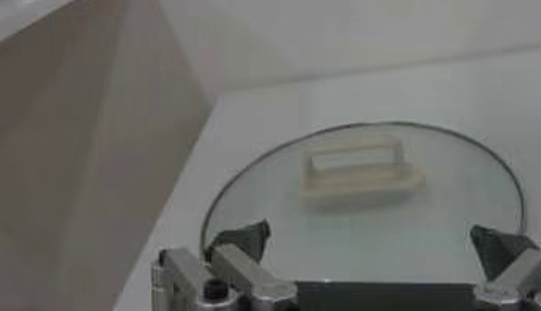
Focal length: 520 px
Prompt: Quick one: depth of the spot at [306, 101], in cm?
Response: 66.4

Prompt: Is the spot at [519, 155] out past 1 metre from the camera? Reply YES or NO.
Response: NO

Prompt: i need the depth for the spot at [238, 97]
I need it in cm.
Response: 72.4

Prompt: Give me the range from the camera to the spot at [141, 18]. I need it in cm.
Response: 71.2

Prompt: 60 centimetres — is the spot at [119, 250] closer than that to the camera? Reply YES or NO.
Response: NO

